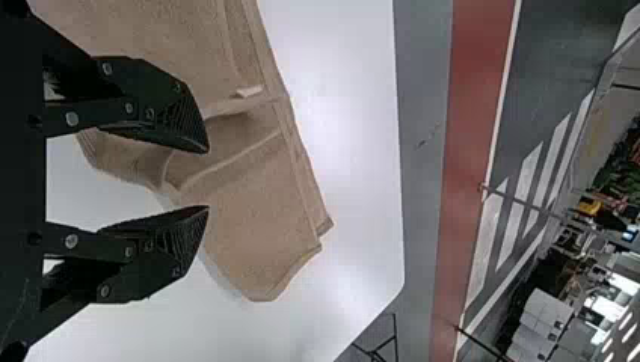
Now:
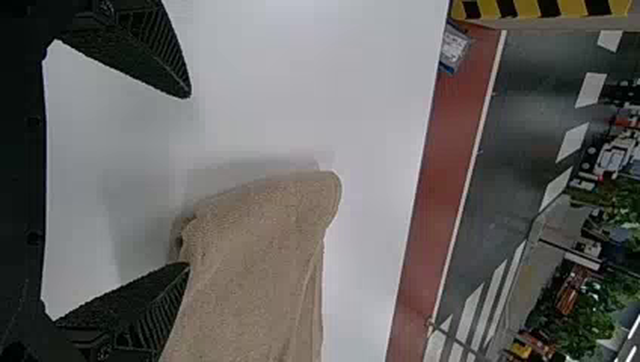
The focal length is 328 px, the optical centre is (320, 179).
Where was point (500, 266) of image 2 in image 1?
[561, 122]
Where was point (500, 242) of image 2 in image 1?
[561, 93]
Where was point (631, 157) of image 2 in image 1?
out of view
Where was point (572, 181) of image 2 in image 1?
out of view
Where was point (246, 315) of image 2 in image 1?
[136, 29]
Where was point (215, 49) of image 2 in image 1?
out of view
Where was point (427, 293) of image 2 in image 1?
[477, 156]
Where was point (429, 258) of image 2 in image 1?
[475, 118]
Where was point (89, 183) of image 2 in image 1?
out of view
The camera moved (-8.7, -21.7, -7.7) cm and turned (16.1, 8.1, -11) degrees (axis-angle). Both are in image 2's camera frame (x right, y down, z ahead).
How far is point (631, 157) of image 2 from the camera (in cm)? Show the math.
Same point in image 1: out of view, so can't triangulate
Estimated depth ≈ 814.4 cm
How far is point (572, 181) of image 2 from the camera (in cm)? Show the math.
Same point in image 1: out of view, so can't triangulate
Estimated depth ≈ 773.6 cm
